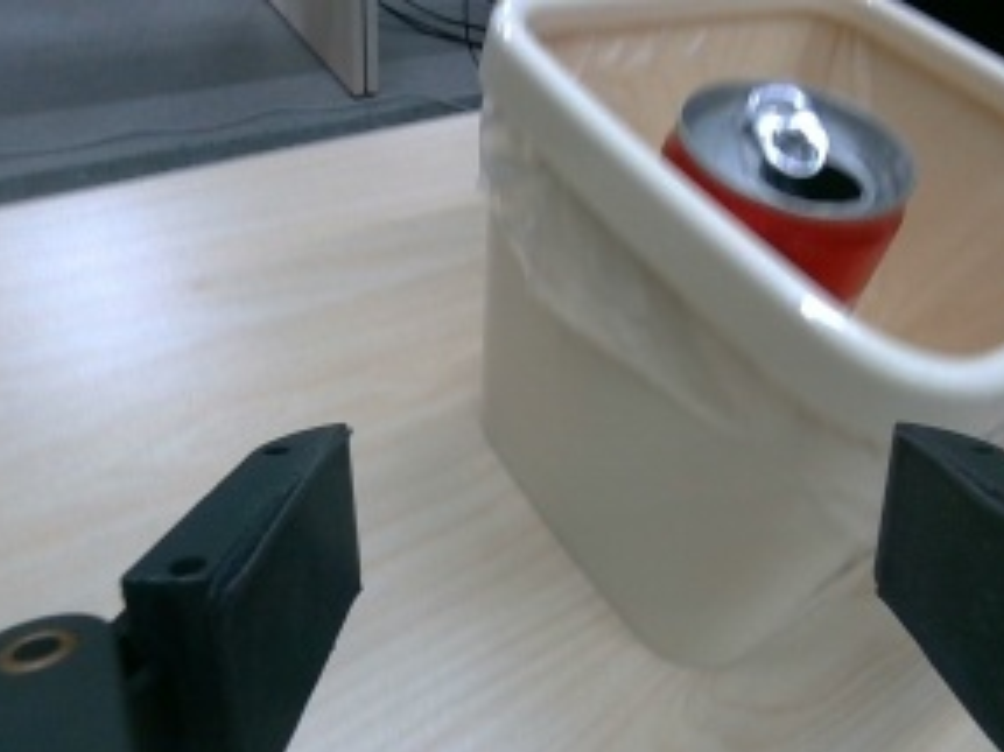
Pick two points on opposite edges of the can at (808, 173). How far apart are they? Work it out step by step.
Real size ~ 5.4 cm
Edges: (696, 94), (893, 234)
Apparent size = sqrt((893 - 696)**2 + (234 - 94)**2) = 242 px
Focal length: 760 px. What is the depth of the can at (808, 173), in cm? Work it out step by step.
Distance from the camera = focal length * real size / apparent size = 760 * 5.4 / 242 = 17.0 cm
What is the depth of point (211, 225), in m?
0.351
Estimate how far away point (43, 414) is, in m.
0.273
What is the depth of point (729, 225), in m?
0.148
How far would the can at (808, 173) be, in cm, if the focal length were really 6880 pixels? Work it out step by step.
Distance from the camera = focal length * real size / apparent size = 6880 * 5.4 / 242 = 153.5 cm
